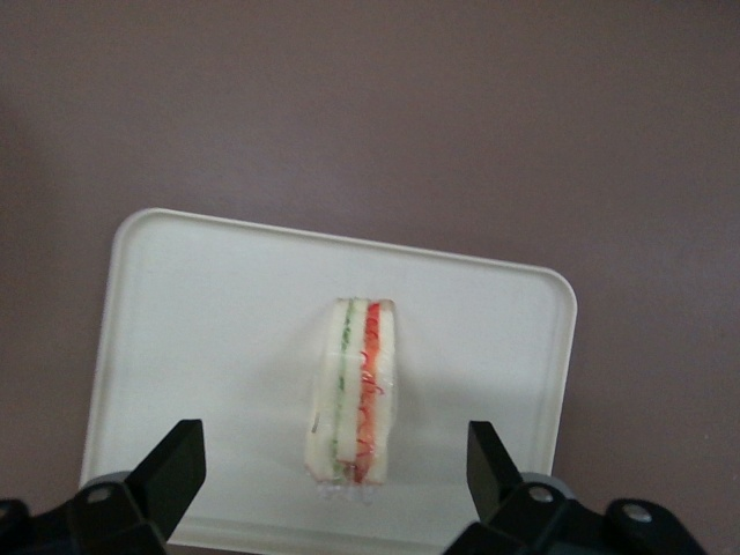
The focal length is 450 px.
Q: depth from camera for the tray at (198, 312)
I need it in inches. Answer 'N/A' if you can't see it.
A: roughly 14.3 in
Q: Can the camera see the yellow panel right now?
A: no
